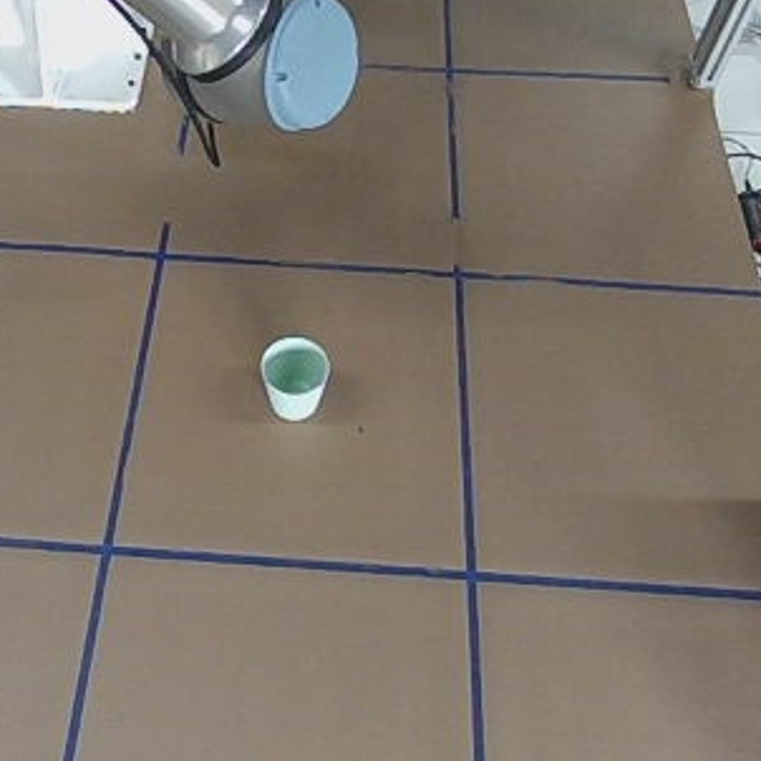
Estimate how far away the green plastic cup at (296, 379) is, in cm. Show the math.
Opposite edges: (296, 336), (296, 422)
True span ≈ 10.2 cm
Span in the image = 422 − 336 = 86 px
Focal length ≈ 930 px
Distance = focal length × true span ÷ span in the image = 930 × 10.2 ÷ 86 = 110.3 cm
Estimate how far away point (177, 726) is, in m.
0.921
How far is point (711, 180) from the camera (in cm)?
133.4
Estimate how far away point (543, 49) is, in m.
1.499
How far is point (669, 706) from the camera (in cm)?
93.1
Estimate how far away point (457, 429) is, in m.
1.108
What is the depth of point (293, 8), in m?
0.785
